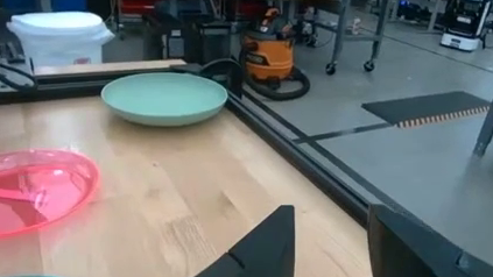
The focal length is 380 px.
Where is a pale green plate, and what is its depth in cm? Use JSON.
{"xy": [164, 99], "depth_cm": 65.2}
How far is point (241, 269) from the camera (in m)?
0.067
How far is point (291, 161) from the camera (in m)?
0.527
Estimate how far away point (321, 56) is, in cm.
444.7
